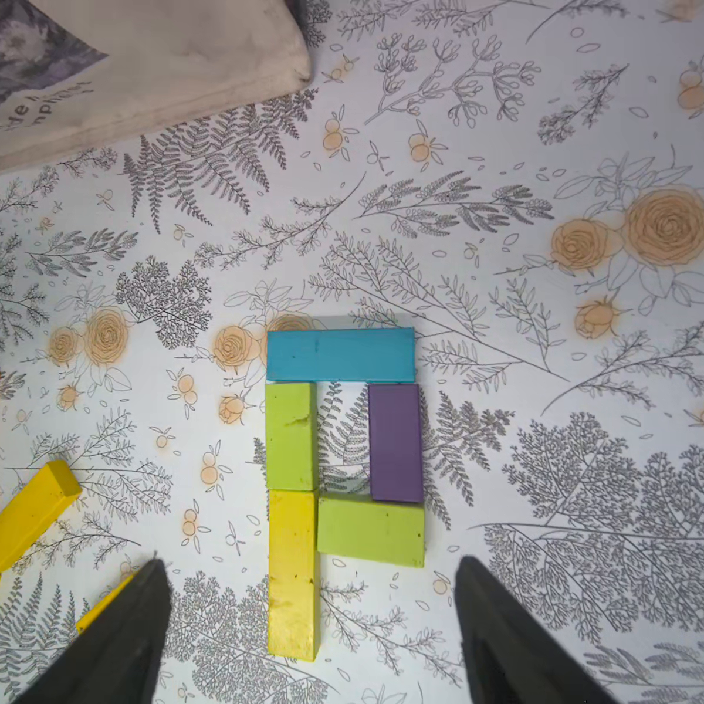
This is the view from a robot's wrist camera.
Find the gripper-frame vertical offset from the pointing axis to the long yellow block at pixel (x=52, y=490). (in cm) You'd move 12.0 centimeters down.
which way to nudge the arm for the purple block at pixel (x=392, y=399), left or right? Right, judging by the image.
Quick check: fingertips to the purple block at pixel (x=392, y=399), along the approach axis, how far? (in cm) Looks like 12.7 centimeters.
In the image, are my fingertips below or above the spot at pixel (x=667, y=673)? In the image, the fingertips are above the spot at pixel (x=667, y=673).
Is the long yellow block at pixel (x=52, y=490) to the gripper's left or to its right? Easy: left.
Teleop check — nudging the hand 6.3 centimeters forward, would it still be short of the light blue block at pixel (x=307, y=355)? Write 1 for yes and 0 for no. 1
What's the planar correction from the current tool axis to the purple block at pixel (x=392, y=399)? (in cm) Go 4.7 centimeters right and 3.3 centimeters down.
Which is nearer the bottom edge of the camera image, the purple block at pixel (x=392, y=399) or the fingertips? The fingertips are closer to the bottom edge than the purple block at pixel (x=392, y=399).
